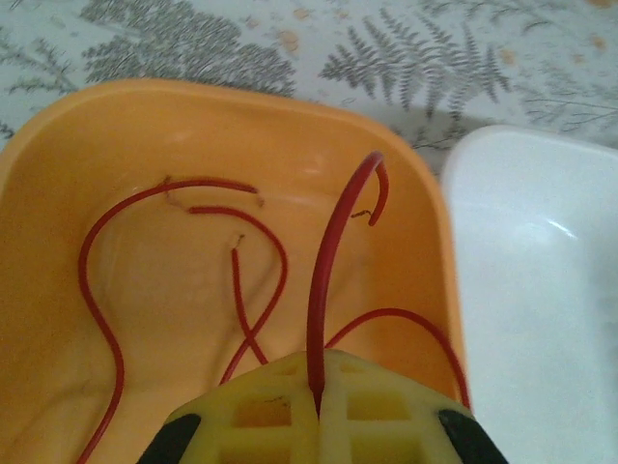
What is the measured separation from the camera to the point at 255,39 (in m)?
0.24

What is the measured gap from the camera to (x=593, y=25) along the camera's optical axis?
13.81 inches

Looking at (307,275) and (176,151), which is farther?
(307,275)

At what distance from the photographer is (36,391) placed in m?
0.14

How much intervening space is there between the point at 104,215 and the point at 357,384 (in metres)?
0.15

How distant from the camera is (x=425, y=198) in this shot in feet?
0.51

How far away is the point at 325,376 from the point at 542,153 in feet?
0.60

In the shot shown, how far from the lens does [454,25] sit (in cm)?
30.0

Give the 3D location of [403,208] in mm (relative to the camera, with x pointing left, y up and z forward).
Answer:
(-41, 11, 169)

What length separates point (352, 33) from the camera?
26.8cm

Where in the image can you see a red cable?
(323, 280)

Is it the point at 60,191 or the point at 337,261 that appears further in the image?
the point at 337,261

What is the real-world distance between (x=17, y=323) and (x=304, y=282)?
11.8 cm

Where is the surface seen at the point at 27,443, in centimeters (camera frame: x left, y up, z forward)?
(10.5, -7.8, 13.8)

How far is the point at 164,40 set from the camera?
226mm

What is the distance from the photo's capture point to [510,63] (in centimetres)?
30.3

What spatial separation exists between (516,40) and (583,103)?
0.254 feet

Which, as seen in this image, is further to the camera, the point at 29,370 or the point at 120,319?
the point at 120,319
